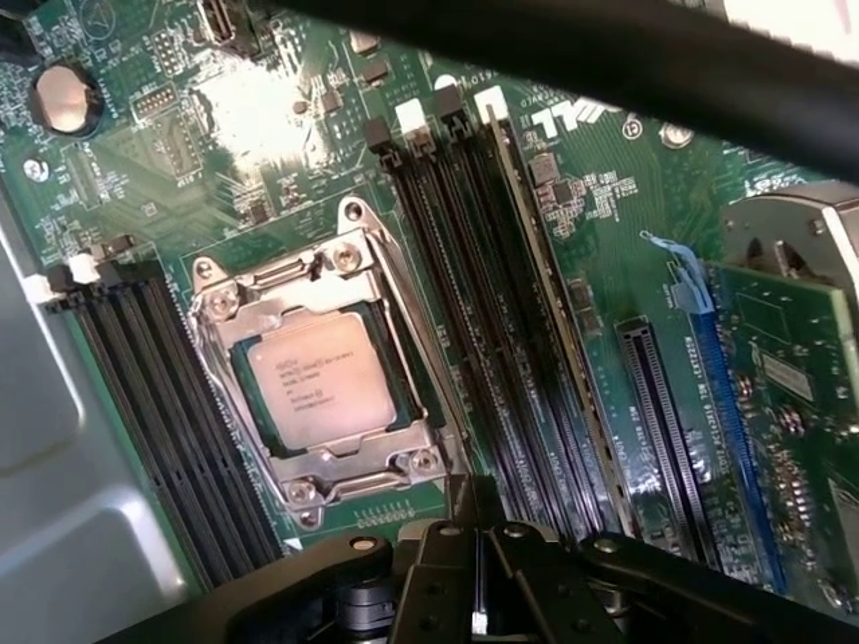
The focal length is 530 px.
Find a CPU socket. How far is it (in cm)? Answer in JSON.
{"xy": [317, 342], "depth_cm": 16.6}
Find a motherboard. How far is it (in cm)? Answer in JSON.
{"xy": [356, 267], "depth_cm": 16.0}
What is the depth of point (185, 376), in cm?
18.5
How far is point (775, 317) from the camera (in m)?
0.101
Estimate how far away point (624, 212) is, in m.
0.149
